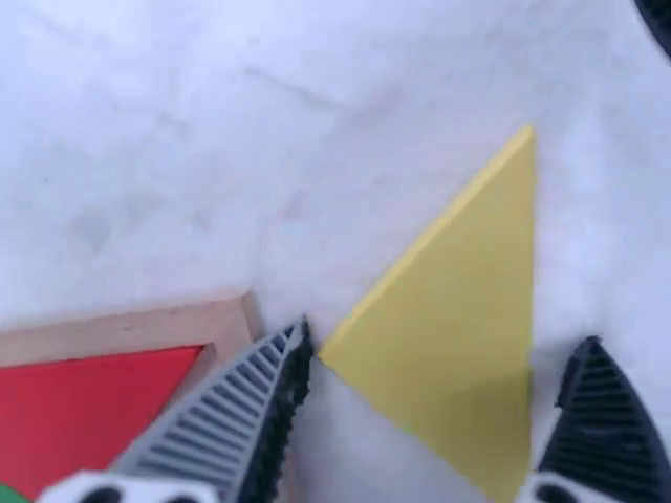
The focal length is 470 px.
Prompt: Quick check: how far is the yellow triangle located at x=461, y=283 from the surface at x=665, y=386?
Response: It's about 5.5 cm.

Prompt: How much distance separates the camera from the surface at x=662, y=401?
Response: Looks like 11.3 cm.

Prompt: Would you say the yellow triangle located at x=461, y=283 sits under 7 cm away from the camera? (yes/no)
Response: no

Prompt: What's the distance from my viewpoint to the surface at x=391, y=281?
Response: Approximately 11.1 cm.

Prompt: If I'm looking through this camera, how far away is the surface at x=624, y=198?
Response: 10.1 cm, roughly.

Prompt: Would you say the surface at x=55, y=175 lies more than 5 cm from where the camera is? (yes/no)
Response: yes

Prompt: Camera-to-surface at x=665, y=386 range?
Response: Somewhere near 11.2 cm.

